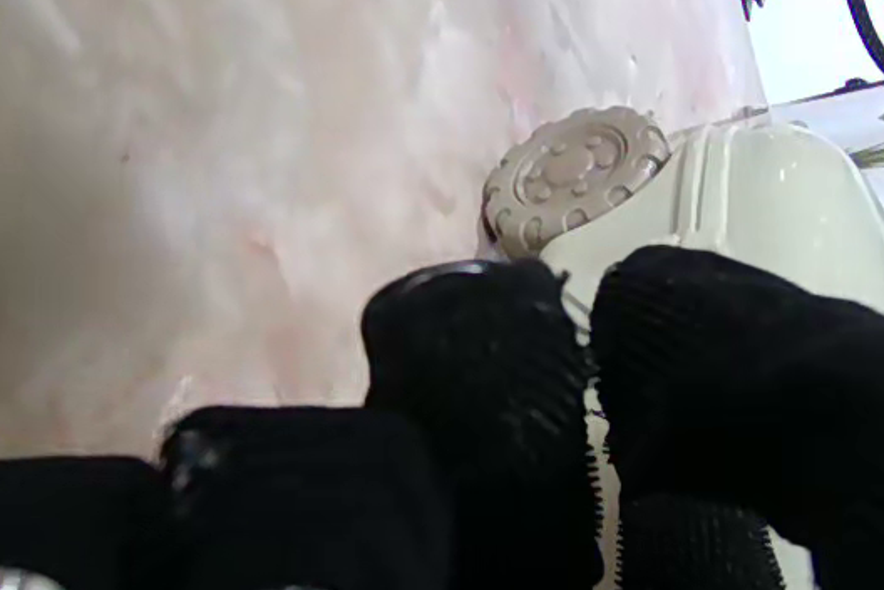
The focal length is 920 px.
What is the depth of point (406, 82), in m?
0.261
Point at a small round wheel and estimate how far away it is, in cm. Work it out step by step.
Pixel: (576, 173)
Opposite edges: (482, 225), (653, 120)
Span in pixels = sqrt((653 - 482)^2 + (225 - 120)^2) = 201 px
Physical span: about 6.1 cm
Depth = focal length * physical span / span in pixels = 920 * 6.1 / 201 = 27.9 cm
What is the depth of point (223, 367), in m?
0.172
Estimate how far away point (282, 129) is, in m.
0.203
